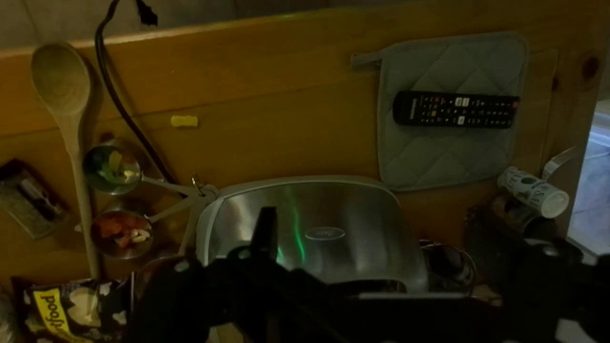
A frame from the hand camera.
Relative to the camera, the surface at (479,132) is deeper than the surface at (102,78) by 0.121 m.
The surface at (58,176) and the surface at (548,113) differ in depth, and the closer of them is the surface at (58,176).
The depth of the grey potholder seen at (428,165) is 0.506 m.
